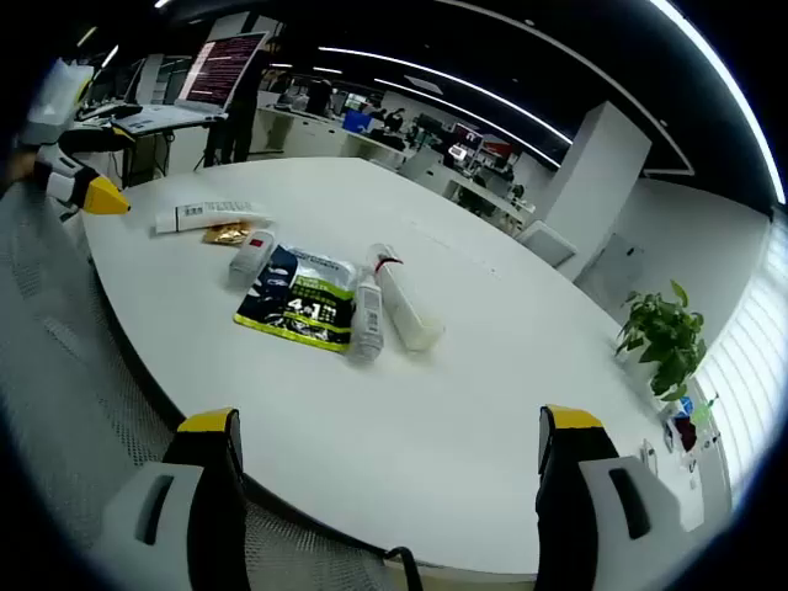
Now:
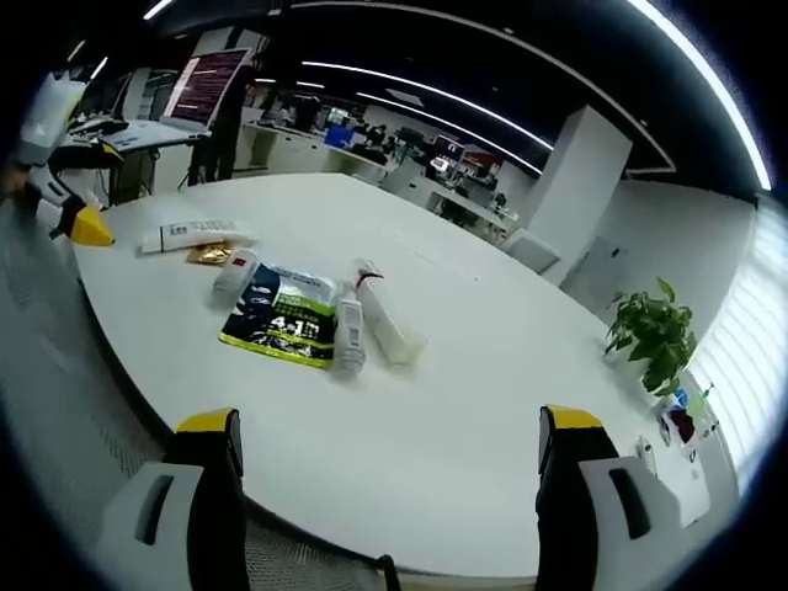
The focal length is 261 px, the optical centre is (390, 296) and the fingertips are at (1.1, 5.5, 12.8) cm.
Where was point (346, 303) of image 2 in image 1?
[365, 287]
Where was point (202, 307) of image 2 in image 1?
[217, 287]
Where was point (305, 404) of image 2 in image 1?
[320, 388]
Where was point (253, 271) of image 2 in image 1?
[270, 252]
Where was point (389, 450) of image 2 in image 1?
[403, 437]
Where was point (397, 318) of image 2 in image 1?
[416, 304]
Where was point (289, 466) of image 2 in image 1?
[300, 451]
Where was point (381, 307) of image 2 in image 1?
[399, 292]
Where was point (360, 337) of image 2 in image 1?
[378, 322]
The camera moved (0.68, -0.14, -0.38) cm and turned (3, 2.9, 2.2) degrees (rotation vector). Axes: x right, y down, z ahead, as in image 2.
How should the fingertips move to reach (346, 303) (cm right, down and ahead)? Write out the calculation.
Same point in image 1: (365, 287)
Lens distortion: small
Without the rotation = (365, 287) rotated by (-3, -2.9, -2.2) degrees = (352, 302)
Disparity in x = 352 − 346 = 6 px, too small to triangulate
Estimated depth ≈ 29.4 cm
Right of the camera = (x − centre x) × depth / focal length = (346 − 390) × 29.4 / 261 = -5.0 cm
Down from the camera = (y − centre y) × depth / focal length = (303 − 296) × 29.4 / 261 = 0.8 cm
From the fingertips = (right, down, depth) − fingertips = (-5.0, 0.8, 29.4) − (1.1, 5.5, 12.8) = (-6.1, -4.7, 16.6) cm
Between the fingers? no
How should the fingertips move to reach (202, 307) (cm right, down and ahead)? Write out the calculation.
Same point in image 1: (217, 287)
Lens distortion: too large to triangulate
Estimated depth ≈ 23.0 cm
Right of the camera ≈ -20.4 cm
Down from the camera ≈ 1.2 cm
From the fingertips = (right, down, depth) − fingertips = (-20.4, 1.2, 23.0) − (1.1, 5.5, 12.8) = (-21.5, -4.3, 10.2) cm
Between the fingers? no
